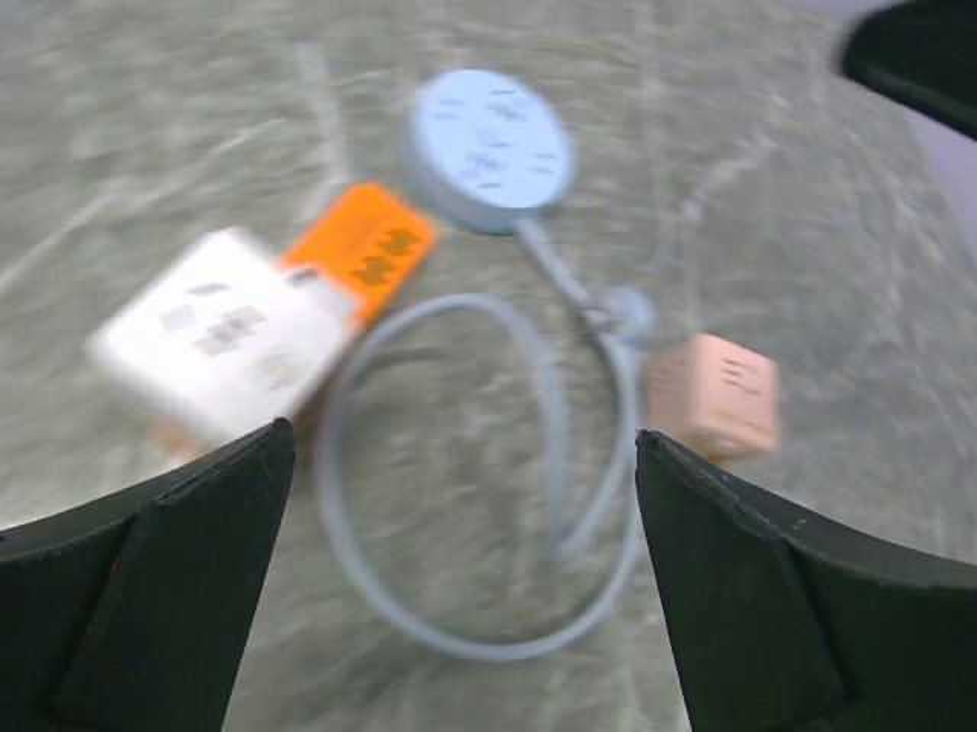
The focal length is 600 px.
With fake shallow focus locked on the nearest part of the scene, which of the white plug located at <222, 349> or the beige cube plug located at <710, 388> would look softer? -> the beige cube plug
With +z pointing forward from the camera, does the beige cube plug located at <710, 388> have the lesser z coordinate compared with the white plug located at <222, 349>? -> no
For the white plug located at <222, 349> to come early in a sideways sweep across the picture, which side should the sweep start on, left or right? -> left
Suppose the white plug located at <222, 349> is centered in the frame; which way should the camera turn to center the beige cube plug located at <710, 388> instead, left or right? -> right
Is there more horizontal room between the beige cube plug located at <710, 388> and the right edge of the photo than between it and the left edge? -> no
